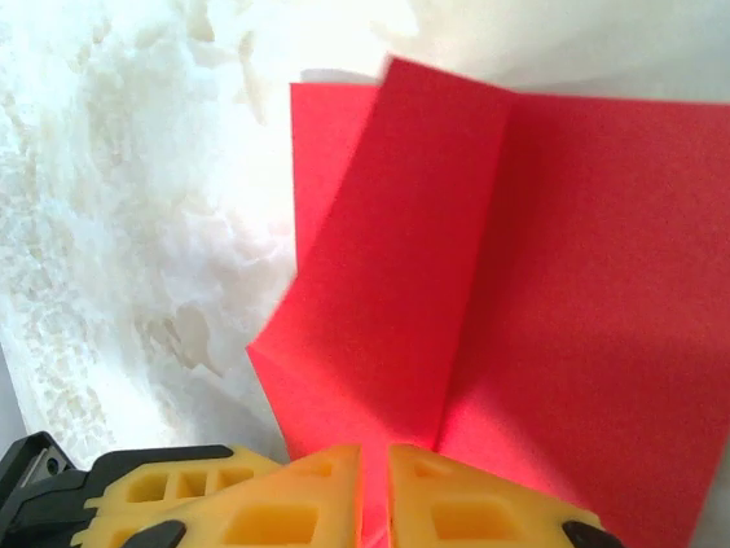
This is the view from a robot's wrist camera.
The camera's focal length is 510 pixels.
<question>I'd like the distance from the camera to point column 725, row 48. [centimetres]</question>
<answer>6.1</answer>
<question>What's the depth of point column 154, row 298 in this frame? [centimetres]</question>
<answer>20.8</answer>
<question>How far away from the viewer does point column 690, row 355 sit? [centimetres]</question>
<answer>7.1</answer>
